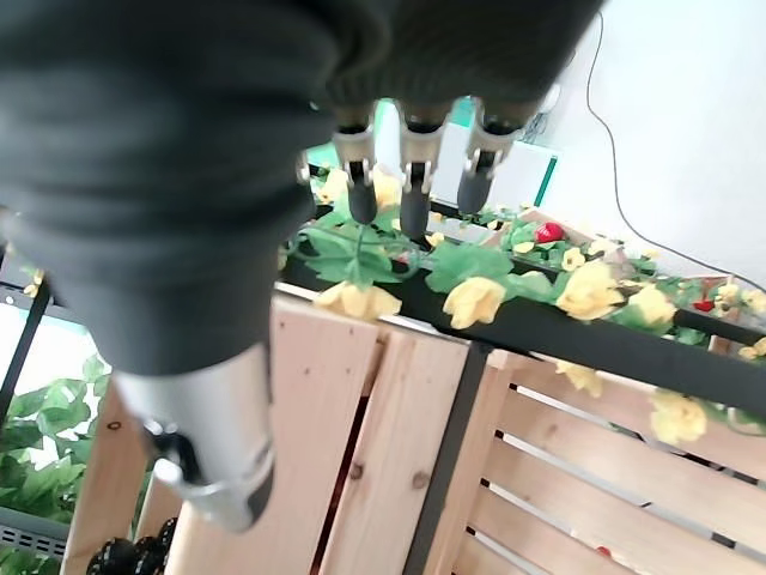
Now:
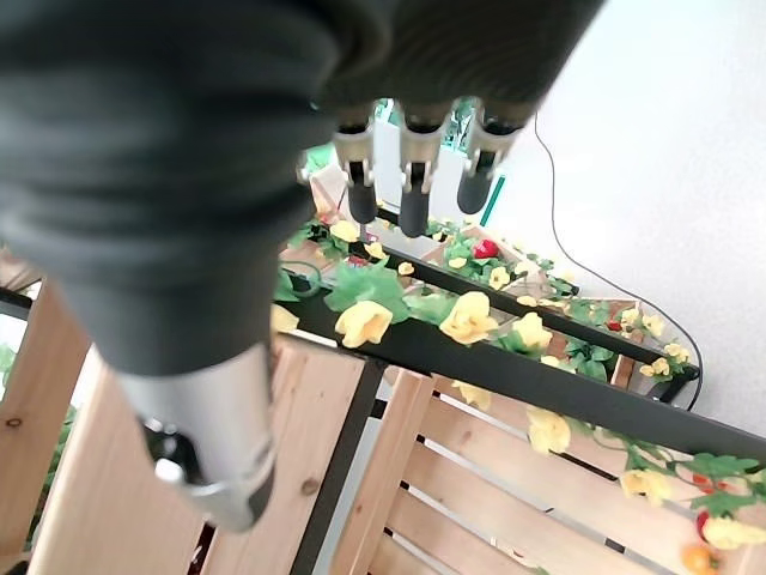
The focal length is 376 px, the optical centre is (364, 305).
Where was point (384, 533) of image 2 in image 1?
[467, 532]
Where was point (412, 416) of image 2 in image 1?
[489, 410]
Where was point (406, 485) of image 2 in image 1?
[486, 483]
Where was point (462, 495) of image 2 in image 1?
[550, 492]
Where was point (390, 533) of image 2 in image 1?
[473, 532]
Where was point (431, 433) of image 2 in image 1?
[510, 427]
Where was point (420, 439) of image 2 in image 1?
[499, 434]
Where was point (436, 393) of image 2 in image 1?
[513, 386]
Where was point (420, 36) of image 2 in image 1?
on the gripper
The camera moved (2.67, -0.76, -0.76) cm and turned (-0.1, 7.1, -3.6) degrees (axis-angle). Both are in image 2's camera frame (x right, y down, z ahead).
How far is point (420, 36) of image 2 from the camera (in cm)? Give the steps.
Same point in image 1: it moves with the camera, so can't triangulate
Estimated depth ≈ 6.2 cm
